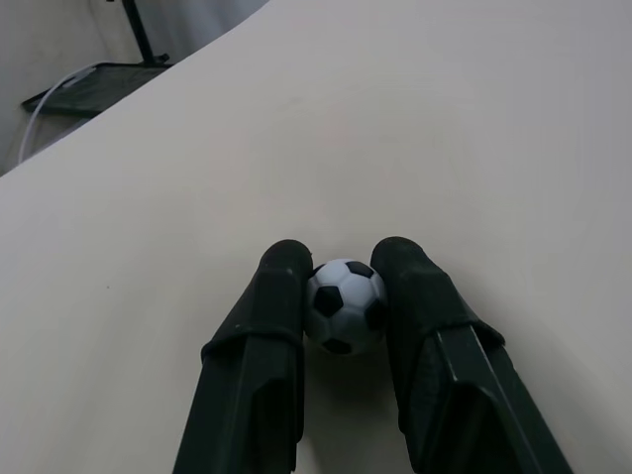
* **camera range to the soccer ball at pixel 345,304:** 3 inches.
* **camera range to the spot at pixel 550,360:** 3 inches.
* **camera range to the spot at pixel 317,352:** 4 inches.
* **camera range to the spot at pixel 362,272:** 3 inches.
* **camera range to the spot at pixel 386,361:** 3 inches.
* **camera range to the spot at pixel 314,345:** 4 inches.
